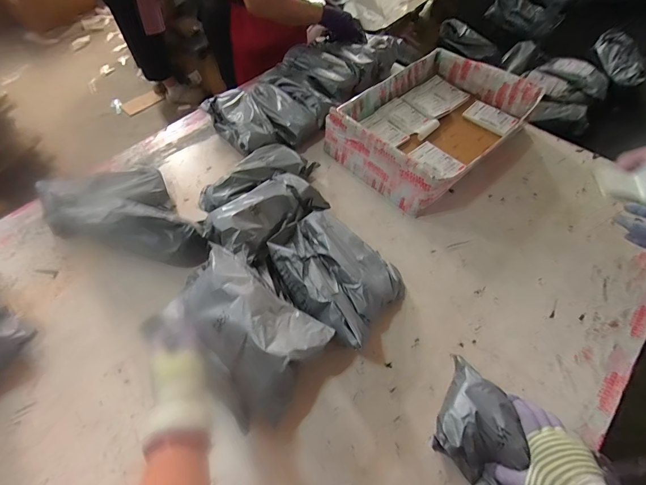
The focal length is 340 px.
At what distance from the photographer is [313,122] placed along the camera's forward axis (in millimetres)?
914

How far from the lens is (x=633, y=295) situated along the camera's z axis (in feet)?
2.314

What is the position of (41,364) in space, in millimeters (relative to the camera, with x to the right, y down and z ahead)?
(-525, 226, 638)

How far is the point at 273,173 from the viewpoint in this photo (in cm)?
79.3

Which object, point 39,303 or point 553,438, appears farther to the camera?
point 39,303

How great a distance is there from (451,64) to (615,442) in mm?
1306

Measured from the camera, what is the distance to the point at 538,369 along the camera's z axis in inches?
24.79

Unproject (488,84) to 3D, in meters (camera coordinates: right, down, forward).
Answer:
(0.465, -0.444, 0.961)

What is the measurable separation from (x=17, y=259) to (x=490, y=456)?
1.003m

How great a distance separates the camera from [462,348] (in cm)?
64.7

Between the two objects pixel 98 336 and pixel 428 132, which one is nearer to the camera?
pixel 98 336

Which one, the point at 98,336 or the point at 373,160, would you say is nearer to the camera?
the point at 98,336

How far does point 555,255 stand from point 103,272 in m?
0.982

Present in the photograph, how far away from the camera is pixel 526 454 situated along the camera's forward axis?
0.488 meters

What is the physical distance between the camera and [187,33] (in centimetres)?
206.8

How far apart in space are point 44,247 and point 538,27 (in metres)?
1.707

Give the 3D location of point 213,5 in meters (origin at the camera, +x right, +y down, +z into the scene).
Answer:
(-0.339, -0.734, 1.060)

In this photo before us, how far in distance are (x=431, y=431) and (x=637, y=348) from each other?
0.427m

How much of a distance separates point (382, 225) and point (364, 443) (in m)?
0.448

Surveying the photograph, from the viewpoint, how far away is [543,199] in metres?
0.843

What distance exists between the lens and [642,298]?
701 mm

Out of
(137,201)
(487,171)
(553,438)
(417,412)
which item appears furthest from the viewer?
(487,171)

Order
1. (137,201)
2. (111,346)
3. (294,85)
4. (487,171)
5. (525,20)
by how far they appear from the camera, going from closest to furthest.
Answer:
(111,346) → (137,201) → (487,171) → (294,85) → (525,20)
